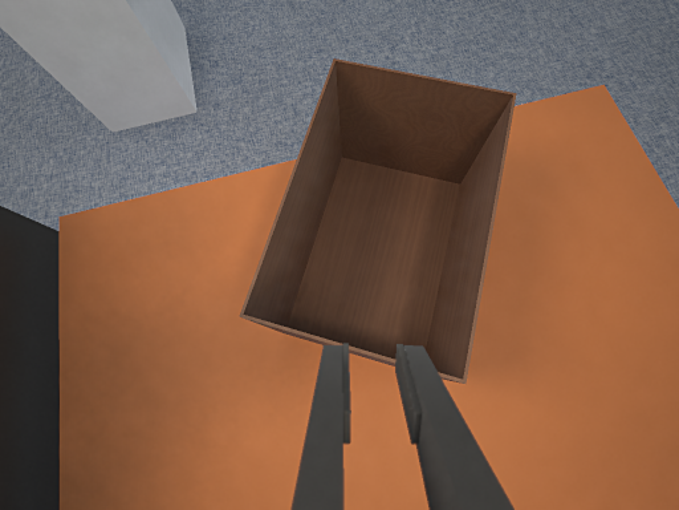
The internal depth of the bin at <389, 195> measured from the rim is 183 mm.
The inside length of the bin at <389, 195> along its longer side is 279 mm.
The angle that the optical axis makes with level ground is 73°.
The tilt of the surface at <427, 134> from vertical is 0°.
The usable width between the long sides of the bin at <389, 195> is 186 mm.
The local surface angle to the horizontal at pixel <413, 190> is 0°.
